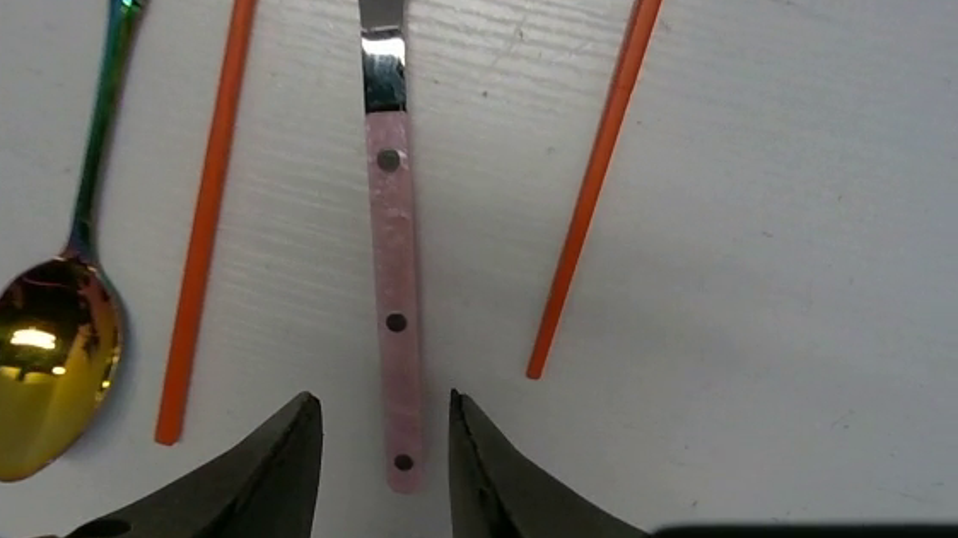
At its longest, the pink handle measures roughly five inches.
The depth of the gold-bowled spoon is seven inches.
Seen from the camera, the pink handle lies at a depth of seven inches.
